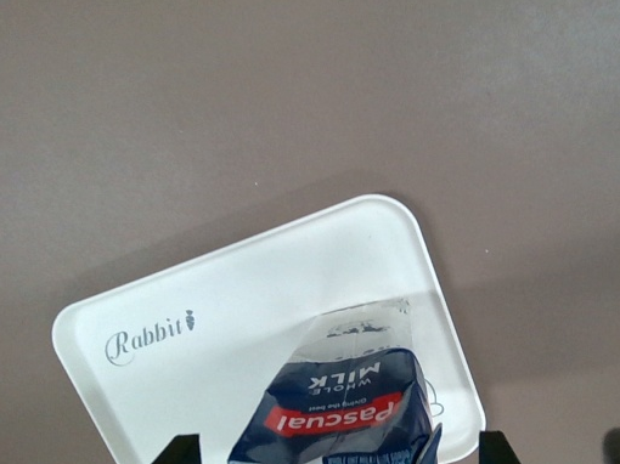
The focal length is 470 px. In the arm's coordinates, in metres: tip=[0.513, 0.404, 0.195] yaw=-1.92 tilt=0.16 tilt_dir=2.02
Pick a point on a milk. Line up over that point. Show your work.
Milk: at (345, 442)
Spot straight below the gripper: (340, 440)
Offset right in the picture ≈ 0.002 m
Offset up in the picture ≈ -0.002 m
Picture right, in the arm's axes = (cos(yaw), sin(yaw)) = (cos(-1.92), sin(-1.92)) = (-0.342, -0.940)
Picture up, in the arm's axes = (-sin(yaw), cos(yaw)) = (0.940, -0.342)
Move = offset right * picture right + offset up * picture up = 0.002 * (-0.342, -0.940) + (-0.002) * (0.940, -0.342) = (-0.003, -0.001) m
Target = tip + move = (0.513, 0.404) + (-0.003, -0.001) = (0.510, 0.403) m
Distance to move = sqrt((-0.003)^2 + (-0.001)^2) = 0.003 m
Lined up before the move (within 0.02 m)? 0.003 < 0.02, so yes
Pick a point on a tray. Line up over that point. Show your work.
Tray: at (223, 328)
Spot straight below the gripper: (340, 440)
Offset right in the picture ≈ -0.122 m
Offset up in the picture ≈ -0.030 m (measured in the arm's xy plane; from this camera angle, the point appears above the landing spot)
Picture right, in the arm's axes = (cos(yaw), sin(yaw)) = (cos(-1.92), sin(-1.92)) = (-0.342, -0.940)
Picture up, in the arm's axes = (-sin(yaw), cos(yaw)) = (0.940, -0.342)
Move = offset right * picture right + offset up * picture up = -0.122 * (-0.342, -0.940) + (-0.030) * (0.940, -0.342) = (0.014, 0.125) m
Target = tip + move = (0.513, 0.404) + (0.014, 0.125) = (0.527, 0.529) m
Distance to move = sqrt(0.014^2 + 0.125^2) = 0.126 m
Lined up before the move (within 0.02 m)? 0.126 >= 0.02, so no
